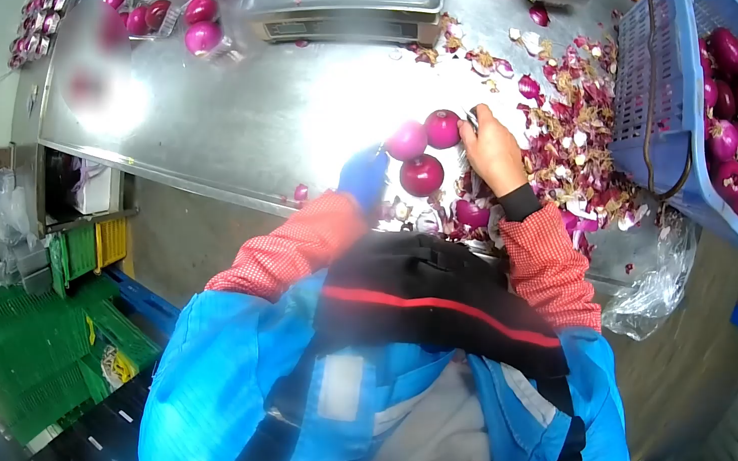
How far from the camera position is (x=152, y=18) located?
0.46 metres

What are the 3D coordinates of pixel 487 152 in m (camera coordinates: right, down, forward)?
(0.155, -0.100, 0.372)

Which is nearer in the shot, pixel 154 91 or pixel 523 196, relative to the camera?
pixel 523 196

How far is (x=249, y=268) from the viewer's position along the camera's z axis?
36.1cm

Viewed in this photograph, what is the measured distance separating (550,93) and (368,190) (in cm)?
37.0

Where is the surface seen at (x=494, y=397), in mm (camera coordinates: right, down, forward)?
(87, 116, 179)

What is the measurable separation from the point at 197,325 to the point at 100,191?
1.72 m

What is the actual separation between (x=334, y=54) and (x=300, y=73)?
72 mm

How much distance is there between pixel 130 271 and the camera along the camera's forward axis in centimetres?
163.1

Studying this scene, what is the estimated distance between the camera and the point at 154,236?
5.068ft

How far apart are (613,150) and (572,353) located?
1.249 ft

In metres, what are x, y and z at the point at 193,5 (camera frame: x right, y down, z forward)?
(-0.357, -0.454, 0.428)

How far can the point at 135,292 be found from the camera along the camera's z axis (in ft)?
5.01

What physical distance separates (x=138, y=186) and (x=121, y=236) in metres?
0.37

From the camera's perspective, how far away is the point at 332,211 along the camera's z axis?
0.42 metres

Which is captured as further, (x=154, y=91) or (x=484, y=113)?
(x=154, y=91)

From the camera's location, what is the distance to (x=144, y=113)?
1.929 feet

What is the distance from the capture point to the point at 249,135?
550 millimetres

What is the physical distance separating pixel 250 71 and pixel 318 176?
0.26m

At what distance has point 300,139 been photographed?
1.773 feet
